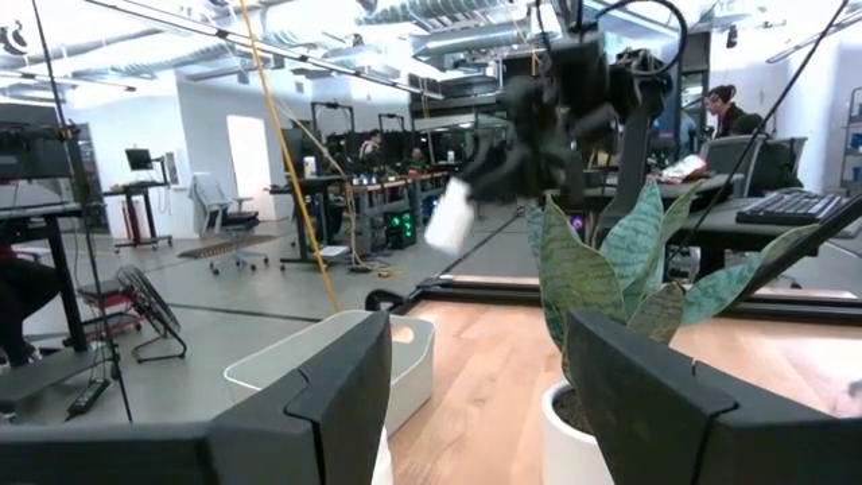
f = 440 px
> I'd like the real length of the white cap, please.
72 mm
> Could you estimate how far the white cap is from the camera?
462 mm
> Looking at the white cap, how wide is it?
40 mm
